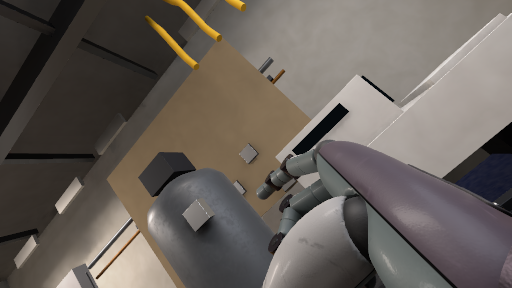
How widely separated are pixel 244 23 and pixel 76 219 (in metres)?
5.31

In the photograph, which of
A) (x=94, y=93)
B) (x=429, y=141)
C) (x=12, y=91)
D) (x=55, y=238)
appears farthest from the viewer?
(x=55, y=238)

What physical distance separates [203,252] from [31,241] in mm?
4696

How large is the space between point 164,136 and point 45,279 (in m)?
5.24

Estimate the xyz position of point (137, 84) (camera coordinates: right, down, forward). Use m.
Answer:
(-2.127, -1.068, 4.027)

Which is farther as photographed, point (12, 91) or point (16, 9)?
point (12, 91)

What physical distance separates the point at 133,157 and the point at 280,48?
2716 mm

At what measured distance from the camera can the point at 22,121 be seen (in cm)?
269.3

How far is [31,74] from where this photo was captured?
2.50 metres

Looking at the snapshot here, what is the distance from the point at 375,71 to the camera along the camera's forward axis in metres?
3.06

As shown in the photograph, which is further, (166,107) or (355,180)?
(166,107)

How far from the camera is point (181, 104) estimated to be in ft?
9.53

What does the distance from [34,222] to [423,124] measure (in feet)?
22.82

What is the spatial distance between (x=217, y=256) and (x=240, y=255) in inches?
4.65

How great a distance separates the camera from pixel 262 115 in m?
2.53

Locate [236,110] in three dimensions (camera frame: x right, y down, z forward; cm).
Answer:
(-22.9, -39.4, 264.0)

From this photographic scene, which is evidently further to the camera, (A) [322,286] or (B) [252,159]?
(B) [252,159]

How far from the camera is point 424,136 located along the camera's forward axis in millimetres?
1513

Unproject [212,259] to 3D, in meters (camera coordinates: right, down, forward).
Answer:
(-0.223, 0.593, 1.152)

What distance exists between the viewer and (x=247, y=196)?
2.54 m

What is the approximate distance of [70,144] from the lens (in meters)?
3.98

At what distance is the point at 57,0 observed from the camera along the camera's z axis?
2.48m

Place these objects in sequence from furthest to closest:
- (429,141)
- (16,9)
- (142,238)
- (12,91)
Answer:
(142,238)
(12,91)
(16,9)
(429,141)
